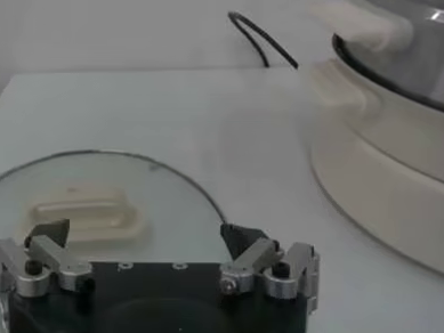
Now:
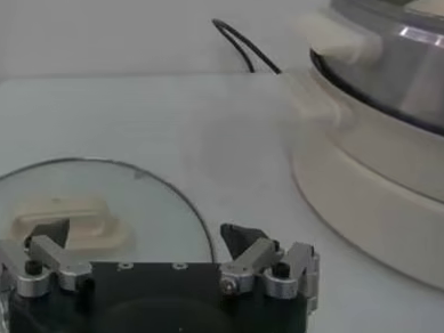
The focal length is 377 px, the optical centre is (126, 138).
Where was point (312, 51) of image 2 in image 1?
[336, 40]
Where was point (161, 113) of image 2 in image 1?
[175, 107]
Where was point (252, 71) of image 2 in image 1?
[268, 66]
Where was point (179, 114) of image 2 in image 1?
[194, 108]
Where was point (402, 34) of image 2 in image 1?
[433, 19]
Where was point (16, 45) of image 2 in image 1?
[29, 38]
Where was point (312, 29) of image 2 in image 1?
[336, 15]
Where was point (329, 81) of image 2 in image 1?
[354, 70]
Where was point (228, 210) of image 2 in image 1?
[246, 202]
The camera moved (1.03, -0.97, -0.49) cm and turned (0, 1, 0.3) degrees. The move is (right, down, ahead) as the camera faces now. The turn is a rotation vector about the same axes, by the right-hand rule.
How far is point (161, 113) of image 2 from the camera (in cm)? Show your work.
Same point in image 1: (175, 107)
Lens distortion: small
With the camera's turn undone = (175, 107) rotated by (0, -1, -0.3) degrees = (168, 107)
Disparity in x = 168 - 161 = 7 px, too small to triangulate
Estimated depth ~ 56.5 cm
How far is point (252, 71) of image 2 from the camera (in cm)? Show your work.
Same point in image 1: (268, 66)
Lens distortion: small
With the camera's turn undone = (268, 66) rotated by (0, -1, -0.3) degrees = (260, 66)
Disparity in x = 260 - 252 = 8 px, too small to triangulate
Estimated depth ~ 67.4 cm
